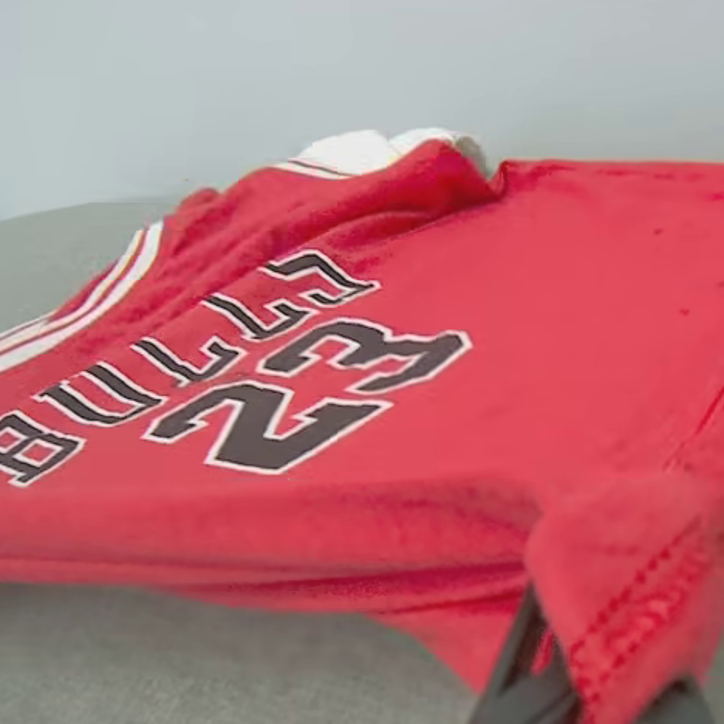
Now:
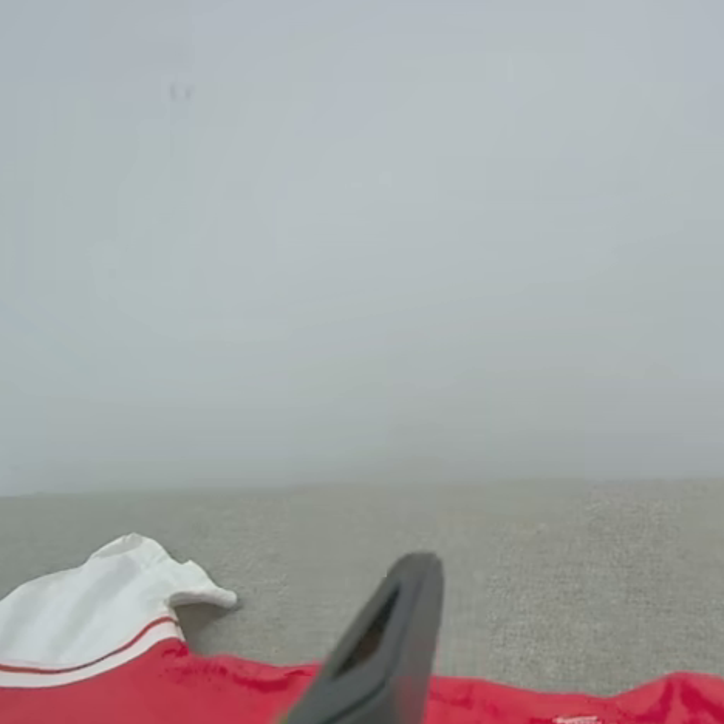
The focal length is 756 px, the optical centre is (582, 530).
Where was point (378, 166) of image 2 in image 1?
out of view
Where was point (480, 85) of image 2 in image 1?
out of view
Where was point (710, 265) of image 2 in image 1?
out of view
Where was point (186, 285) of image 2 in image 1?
out of view
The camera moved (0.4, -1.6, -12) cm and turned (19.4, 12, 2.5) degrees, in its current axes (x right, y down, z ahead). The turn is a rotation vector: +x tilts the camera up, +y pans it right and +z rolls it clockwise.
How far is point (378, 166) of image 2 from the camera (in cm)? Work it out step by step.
In image 1: out of view, so can't triangulate
Depth by eye: about 57.1 cm
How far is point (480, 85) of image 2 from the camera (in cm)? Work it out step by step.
In image 1: out of view, so can't triangulate
Depth by eye: about 53.0 cm
